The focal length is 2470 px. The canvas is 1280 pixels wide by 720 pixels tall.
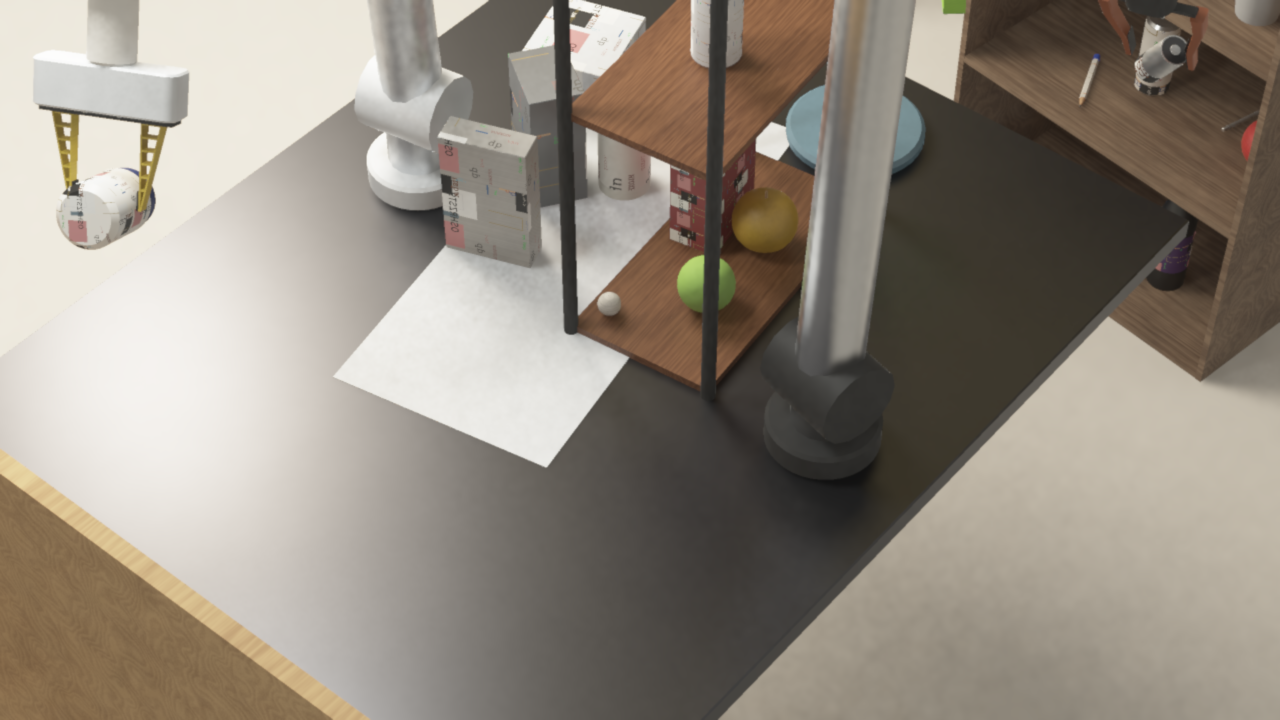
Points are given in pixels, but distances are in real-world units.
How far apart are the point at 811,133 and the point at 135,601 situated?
107.7cm

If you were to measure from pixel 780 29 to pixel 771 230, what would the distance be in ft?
0.863

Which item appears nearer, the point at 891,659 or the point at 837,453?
the point at 837,453

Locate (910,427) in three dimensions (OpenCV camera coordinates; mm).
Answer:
(289, 72, 2643)

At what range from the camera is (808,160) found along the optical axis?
2910 millimetres

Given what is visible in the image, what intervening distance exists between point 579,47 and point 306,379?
0.558 metres

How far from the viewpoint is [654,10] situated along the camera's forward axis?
3120 millimetres

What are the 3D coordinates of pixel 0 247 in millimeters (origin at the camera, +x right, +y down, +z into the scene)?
(-1027, -181, 3969)

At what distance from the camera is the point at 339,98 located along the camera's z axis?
421.5 centimetres

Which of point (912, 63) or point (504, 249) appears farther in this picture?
point (912, 63)

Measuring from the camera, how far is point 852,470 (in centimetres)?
258.8

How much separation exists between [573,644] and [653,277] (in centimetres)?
50.8

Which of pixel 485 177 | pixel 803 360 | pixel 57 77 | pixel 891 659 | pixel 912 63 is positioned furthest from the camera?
pixel 912 63

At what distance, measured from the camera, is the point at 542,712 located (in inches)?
94.23

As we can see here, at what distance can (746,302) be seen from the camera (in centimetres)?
275.5

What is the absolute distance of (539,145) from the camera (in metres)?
2.802

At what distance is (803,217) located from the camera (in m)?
2.848
